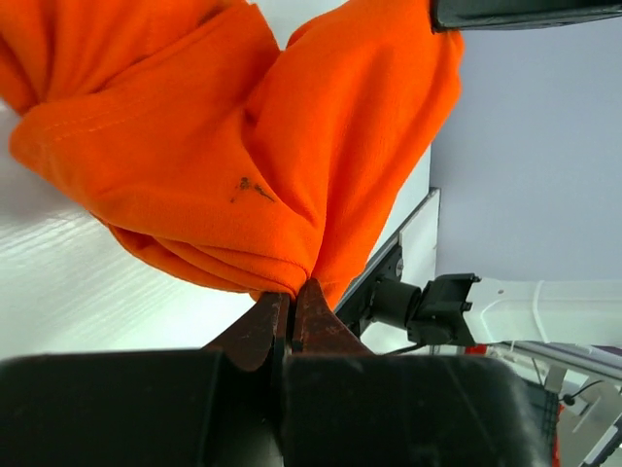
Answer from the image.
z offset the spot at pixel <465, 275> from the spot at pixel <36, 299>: 28.5 centimetres
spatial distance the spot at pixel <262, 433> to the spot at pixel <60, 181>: 13.9 centimetres
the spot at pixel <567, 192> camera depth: 61.5 centimetres
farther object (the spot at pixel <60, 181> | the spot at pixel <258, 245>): The spot at pixel <60, 181>
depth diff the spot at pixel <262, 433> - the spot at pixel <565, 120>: -51.0 centimetres
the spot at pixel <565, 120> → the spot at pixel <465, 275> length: 31.6 centimetres
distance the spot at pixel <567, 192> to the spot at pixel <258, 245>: 66.3 centimetres
